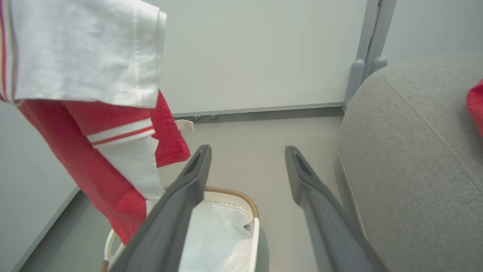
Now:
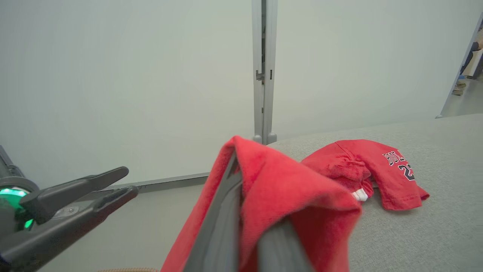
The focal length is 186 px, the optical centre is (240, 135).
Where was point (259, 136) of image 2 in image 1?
[361, 62]
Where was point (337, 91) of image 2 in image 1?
out of view
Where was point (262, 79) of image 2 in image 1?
out of view
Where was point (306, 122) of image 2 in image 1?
[438, 43]
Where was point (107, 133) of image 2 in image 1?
[186, 64]
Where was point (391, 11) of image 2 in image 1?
out of view
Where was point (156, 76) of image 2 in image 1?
out of view
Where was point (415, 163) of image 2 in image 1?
out of view
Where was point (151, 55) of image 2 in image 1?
out of view
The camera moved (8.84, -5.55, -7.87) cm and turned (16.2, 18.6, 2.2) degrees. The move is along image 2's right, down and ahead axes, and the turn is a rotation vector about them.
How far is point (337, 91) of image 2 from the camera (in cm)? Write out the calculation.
In image 1: out of view, so can't triangulate
Depth by eye ~ 76.6 cm
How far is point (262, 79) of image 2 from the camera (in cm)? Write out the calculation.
In image 1: out of view, so can't triangulate
Depth by eye ~ 71.3 cm
